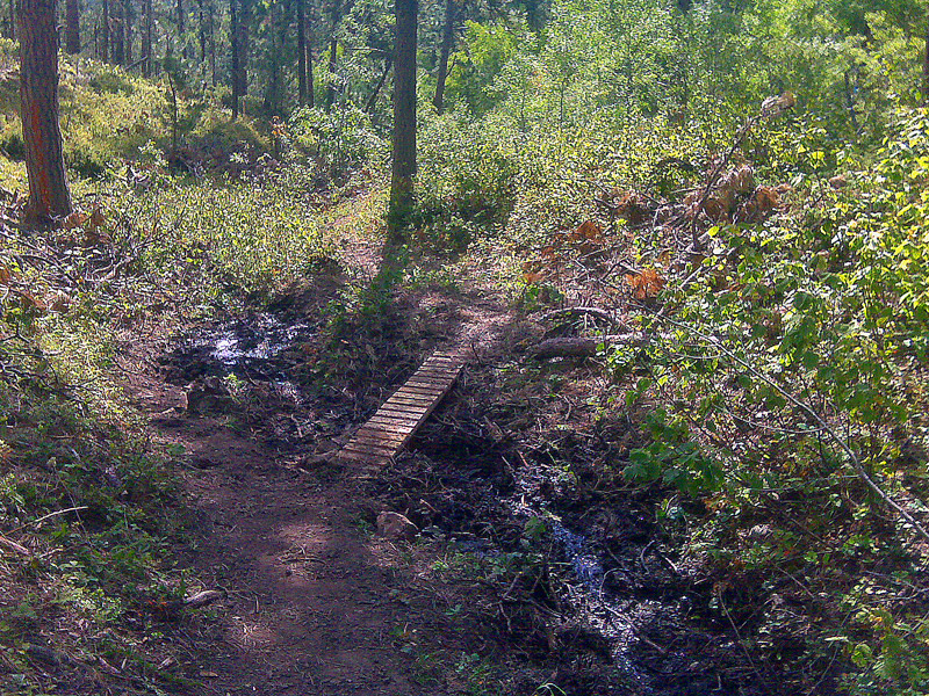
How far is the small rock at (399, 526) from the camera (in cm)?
531.2
